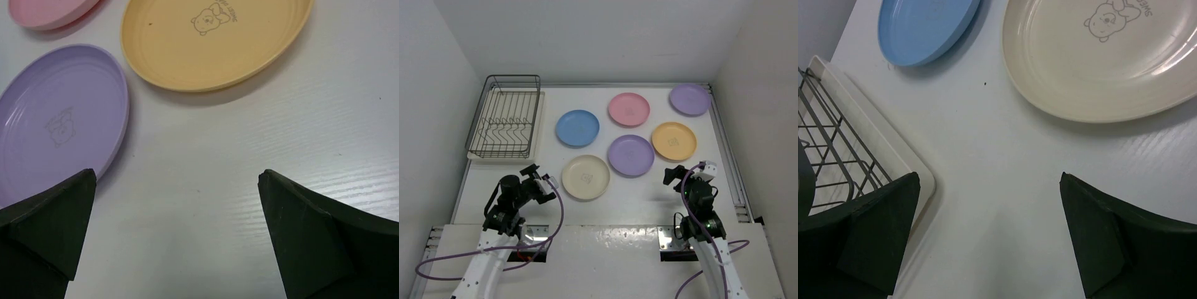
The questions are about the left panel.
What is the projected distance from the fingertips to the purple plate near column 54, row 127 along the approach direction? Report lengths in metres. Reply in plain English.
The forward offset of the purple plate near column 54, row 127 from the gripper's fingertips along the gripper's axis is 0.136 m.
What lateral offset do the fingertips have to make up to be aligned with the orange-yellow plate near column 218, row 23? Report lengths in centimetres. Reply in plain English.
With respect to the gripper tips, the lateral displacement of the orange-yellow plate near column 218, row 23 is 4.4 cm right.
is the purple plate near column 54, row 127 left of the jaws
Yes.
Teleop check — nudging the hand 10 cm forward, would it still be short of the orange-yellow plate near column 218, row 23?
Yes.
